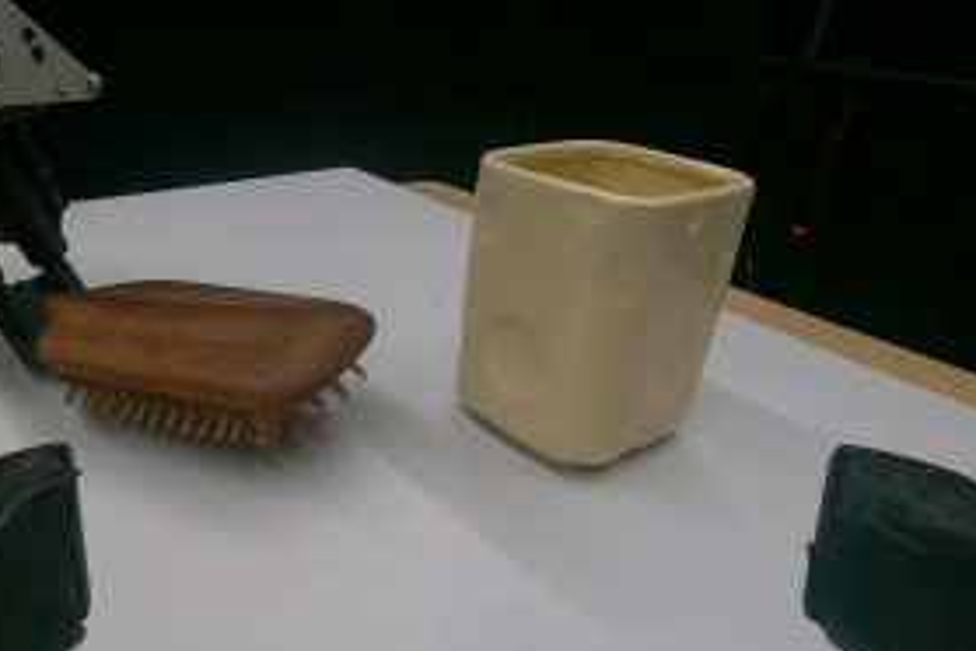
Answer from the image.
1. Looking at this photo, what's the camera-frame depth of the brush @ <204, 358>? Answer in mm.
272mm.
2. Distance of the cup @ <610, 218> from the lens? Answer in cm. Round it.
25cm.
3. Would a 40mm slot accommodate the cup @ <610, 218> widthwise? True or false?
False.
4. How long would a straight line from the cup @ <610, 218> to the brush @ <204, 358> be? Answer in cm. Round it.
15cm.
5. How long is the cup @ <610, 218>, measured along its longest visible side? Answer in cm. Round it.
14cm.
